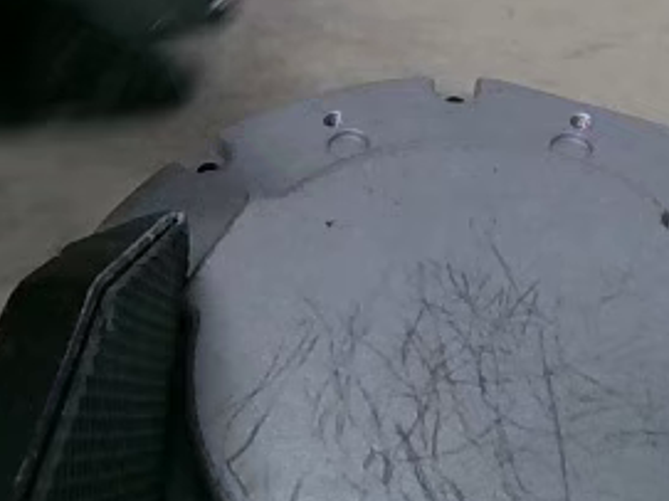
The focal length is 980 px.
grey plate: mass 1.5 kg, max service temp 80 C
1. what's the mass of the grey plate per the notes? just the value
1.5 kg
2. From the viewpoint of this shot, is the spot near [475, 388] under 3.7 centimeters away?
no
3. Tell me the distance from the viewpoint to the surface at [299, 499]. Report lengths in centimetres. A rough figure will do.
Its depth is about 8 centimeters.
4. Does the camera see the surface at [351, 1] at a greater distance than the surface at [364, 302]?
yes
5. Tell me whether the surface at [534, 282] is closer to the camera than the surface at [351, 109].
yes
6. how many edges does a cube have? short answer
12 edges
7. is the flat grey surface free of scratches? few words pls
No, it's scratched
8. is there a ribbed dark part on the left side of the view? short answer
Yes, there is
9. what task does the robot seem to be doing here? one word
Inspection
